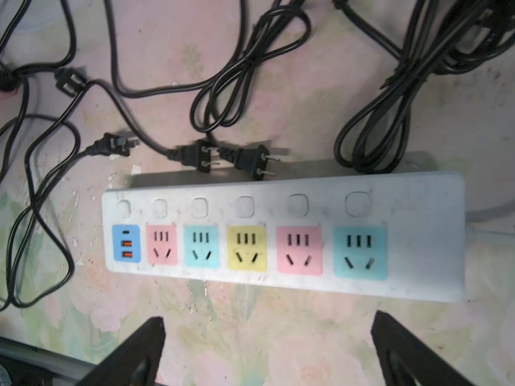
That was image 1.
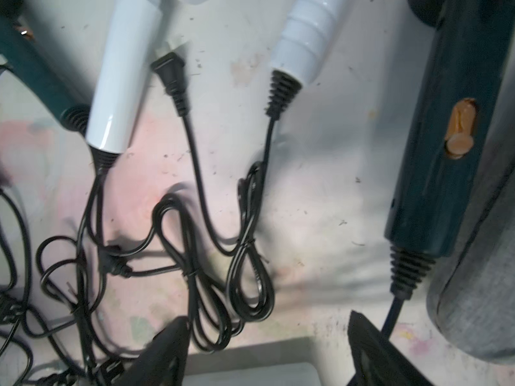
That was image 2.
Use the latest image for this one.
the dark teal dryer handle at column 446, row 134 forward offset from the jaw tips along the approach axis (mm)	45
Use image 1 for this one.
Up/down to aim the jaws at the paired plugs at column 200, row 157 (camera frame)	up
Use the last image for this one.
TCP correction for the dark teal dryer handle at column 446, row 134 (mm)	right by 88, then up by 67
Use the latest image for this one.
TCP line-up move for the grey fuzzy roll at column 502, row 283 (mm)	right by 123, then up by 2
